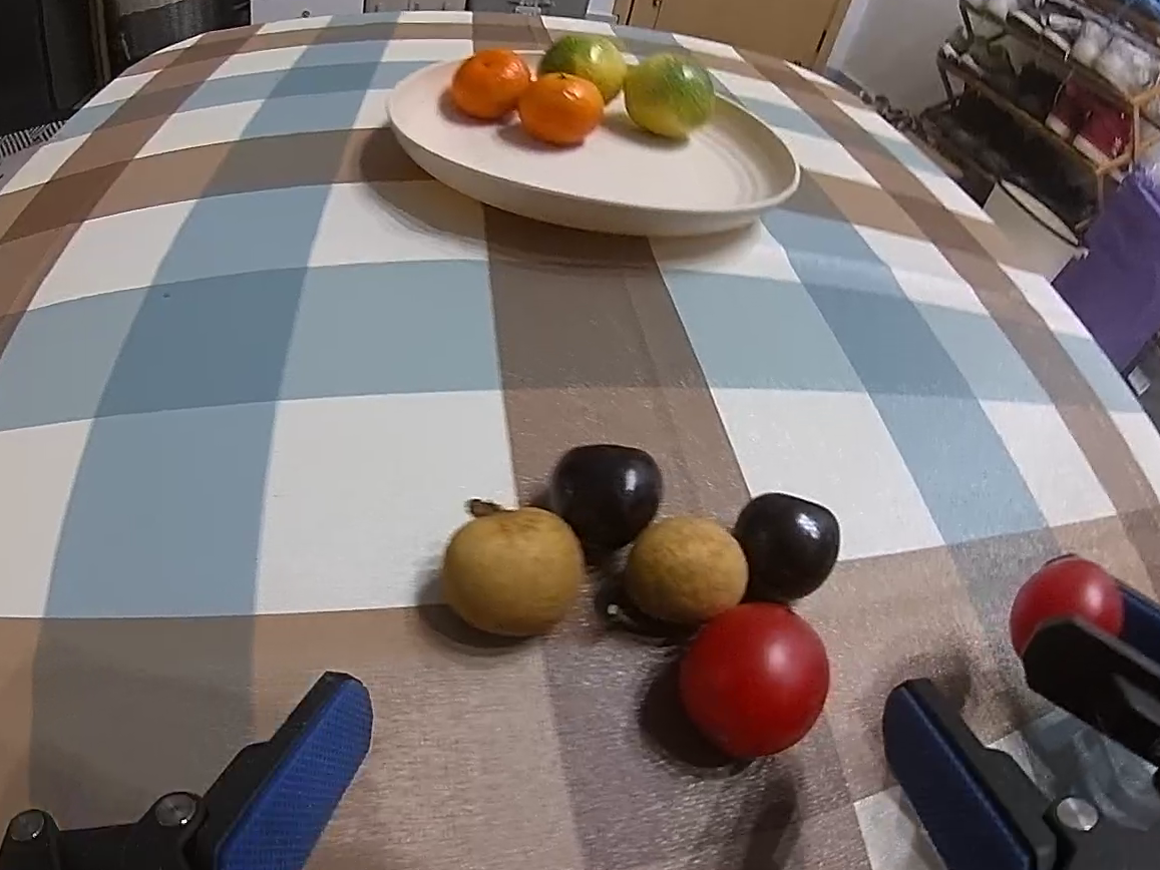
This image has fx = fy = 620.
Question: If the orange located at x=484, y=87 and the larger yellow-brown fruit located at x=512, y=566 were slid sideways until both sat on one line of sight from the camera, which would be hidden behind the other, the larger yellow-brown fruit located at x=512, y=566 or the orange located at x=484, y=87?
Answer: the orange

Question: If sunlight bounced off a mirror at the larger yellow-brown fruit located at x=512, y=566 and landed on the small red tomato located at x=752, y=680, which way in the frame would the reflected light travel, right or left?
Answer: right

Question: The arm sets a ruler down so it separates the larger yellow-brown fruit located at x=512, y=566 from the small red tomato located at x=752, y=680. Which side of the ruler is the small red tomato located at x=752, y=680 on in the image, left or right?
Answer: right

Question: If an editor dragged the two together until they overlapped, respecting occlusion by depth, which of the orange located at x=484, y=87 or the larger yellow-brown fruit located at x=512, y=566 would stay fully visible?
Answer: the larger yellow-brown fruit

